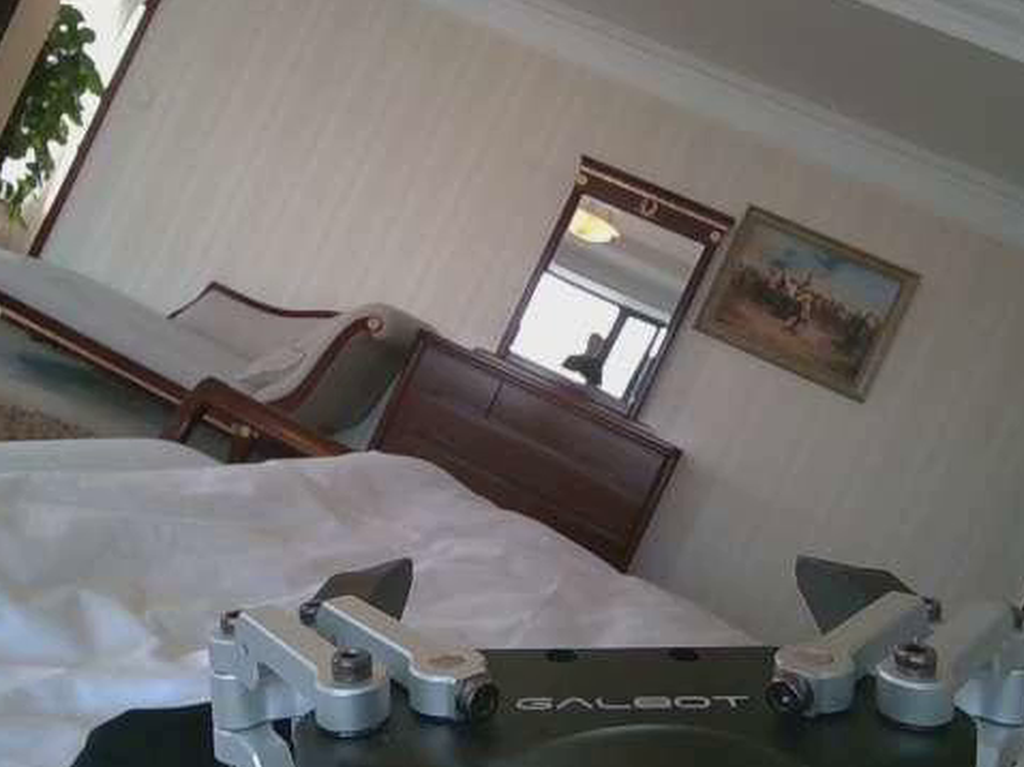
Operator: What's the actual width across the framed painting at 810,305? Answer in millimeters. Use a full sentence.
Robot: For the framed painting at 810,305, the width is 780 mm.
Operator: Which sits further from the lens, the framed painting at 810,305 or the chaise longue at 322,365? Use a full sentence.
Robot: Out of the chaise longue at 322,365 and the framed painting at 810,305, the one further from the camera is the framed painting.
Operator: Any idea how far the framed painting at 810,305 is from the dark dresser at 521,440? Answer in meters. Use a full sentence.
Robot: Going straight from the framed painting at 810,305 to the dark dresser at 521,440 covers 1.390 m.
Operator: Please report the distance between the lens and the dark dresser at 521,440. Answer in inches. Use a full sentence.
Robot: The camera is separated from the dark dresser at 521,440 by 129.5 in.
